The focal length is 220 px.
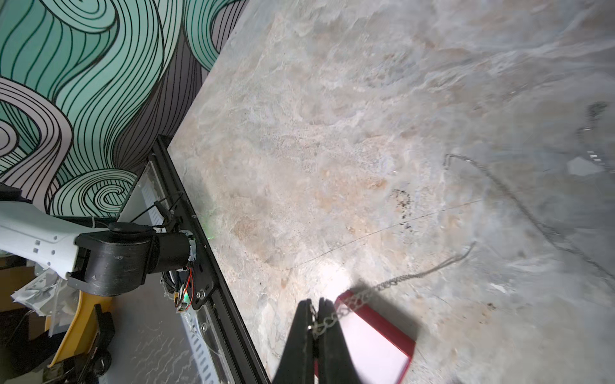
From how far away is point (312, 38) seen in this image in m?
0.33

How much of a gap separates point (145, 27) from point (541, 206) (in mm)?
635

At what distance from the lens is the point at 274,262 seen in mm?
307

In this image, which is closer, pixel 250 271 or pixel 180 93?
pixel 250 271

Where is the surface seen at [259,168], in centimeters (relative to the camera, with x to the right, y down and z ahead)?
(-8.6, -3.2, 34.9)

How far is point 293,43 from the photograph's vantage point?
35.3 cm

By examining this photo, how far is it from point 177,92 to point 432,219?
0.57 metres

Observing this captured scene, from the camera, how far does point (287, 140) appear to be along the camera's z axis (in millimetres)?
328

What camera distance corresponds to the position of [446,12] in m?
0.24

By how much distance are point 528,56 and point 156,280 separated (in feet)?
2.13

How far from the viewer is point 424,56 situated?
245mm

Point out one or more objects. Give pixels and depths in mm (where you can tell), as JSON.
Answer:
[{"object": "necklace", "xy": [396, 281]}, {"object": "marble table", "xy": [332, 132], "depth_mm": 290}]

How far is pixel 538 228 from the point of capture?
0.18m

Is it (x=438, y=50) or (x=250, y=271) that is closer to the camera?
(x=438, y=50)

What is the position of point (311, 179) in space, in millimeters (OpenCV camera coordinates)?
(-2, -13, 296)

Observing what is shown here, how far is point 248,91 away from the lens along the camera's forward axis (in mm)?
392

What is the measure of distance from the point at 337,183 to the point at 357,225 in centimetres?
5.5

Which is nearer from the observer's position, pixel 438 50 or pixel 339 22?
pixel 438 50
